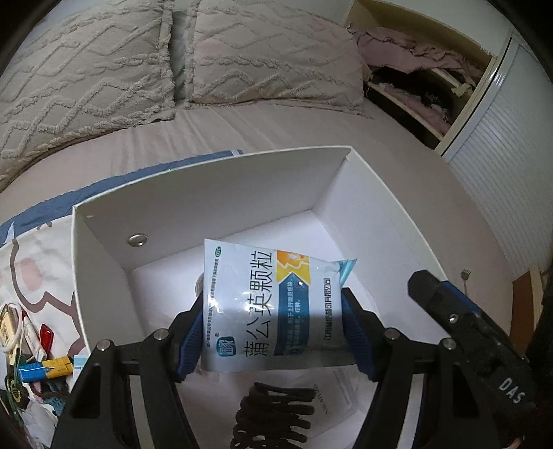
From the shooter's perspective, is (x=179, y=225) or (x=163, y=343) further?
(x=179, y=225)

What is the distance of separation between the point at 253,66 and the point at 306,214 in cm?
43.5

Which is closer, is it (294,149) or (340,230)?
(294,149)

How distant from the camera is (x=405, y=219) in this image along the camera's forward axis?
0.578 feet

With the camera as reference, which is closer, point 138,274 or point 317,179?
point 138,274

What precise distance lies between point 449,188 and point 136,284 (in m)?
0.87

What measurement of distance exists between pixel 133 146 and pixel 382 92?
1.07 meters

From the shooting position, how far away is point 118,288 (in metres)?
0.15

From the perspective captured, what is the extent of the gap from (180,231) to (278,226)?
12.6 cm

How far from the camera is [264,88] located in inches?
18.87

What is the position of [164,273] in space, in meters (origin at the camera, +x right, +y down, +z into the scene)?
(-0.119, 0.039, 0.208)

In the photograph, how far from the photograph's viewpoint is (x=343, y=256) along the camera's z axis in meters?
0.27

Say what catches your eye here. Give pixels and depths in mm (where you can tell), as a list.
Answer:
- open white box (214, 193): 179 mm
- white cable (17, 332)

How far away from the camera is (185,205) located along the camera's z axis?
6.69 inches

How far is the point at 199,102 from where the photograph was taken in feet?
1.44

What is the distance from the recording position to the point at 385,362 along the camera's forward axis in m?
0.06

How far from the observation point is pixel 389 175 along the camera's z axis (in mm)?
453

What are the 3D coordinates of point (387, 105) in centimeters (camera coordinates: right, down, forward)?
(55.1, -63.9, 78.0)
